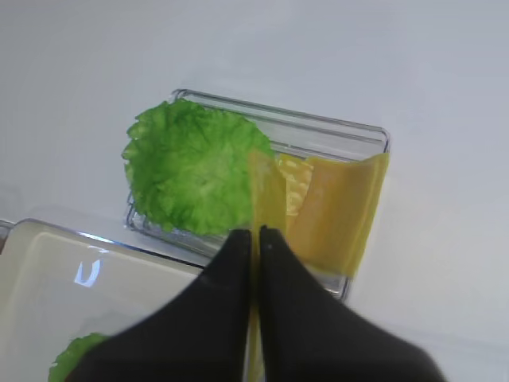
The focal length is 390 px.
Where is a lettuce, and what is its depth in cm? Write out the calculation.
Position in the image: (186, 153)
Edge pixels: (178, 228), (209, 109)
Apparent span = √((209 − 178)² + (228 − 109)²) = 123 px
Actual span ≈ 11.2 cm
Distance from the camera = focal length × actual span / apparent span = 390 × 11.2 / 123 = 35.5 cm
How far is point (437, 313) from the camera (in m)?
0.306
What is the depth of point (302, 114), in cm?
38.2
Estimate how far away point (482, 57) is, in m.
0.351
